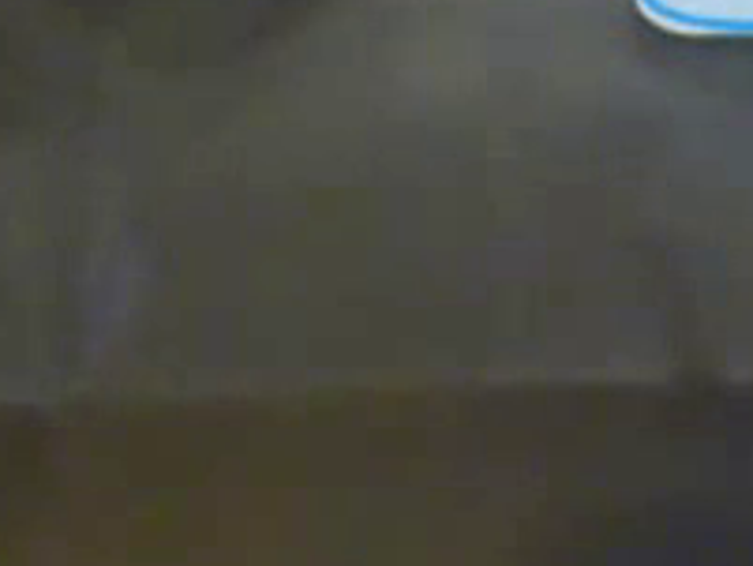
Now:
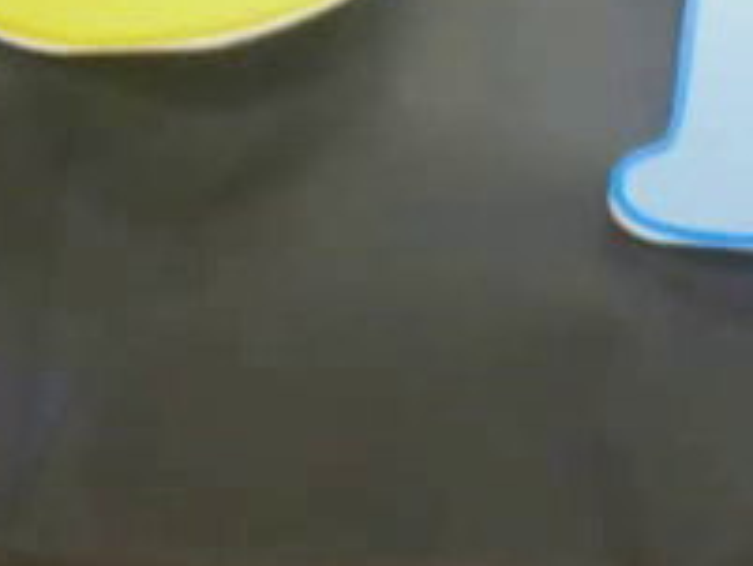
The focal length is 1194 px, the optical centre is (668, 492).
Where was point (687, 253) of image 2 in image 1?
[720, 43]
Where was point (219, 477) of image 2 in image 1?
[269, 310]
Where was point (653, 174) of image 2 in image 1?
out of view
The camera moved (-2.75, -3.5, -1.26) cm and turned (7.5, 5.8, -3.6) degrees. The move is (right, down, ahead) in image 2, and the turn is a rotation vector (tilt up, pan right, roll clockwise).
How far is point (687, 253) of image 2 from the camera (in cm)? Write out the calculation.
Match in image 1: (720, 43)
Lens distortion: too large to triangulate
Depth ≈ 57.4 cm
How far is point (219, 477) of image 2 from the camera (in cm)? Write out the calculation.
Match in image 1: (269, 310)
Lens distortion: too large to triangulate
Depth ≈ 55.6 cm
